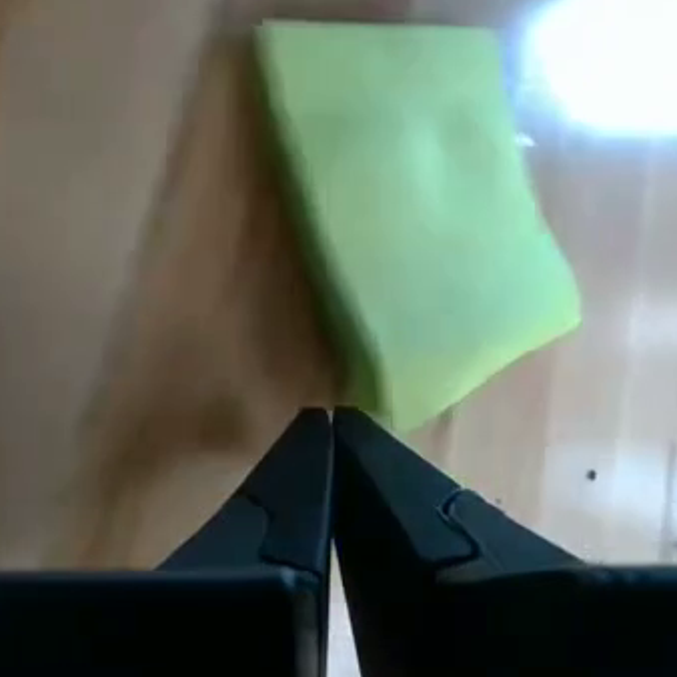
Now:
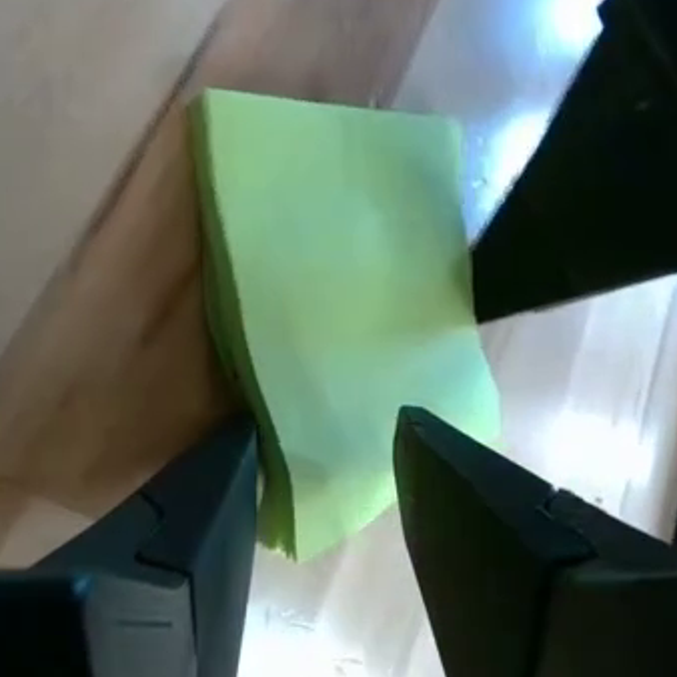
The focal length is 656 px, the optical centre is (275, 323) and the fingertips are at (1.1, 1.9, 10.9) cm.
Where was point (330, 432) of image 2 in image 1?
[411, 331]
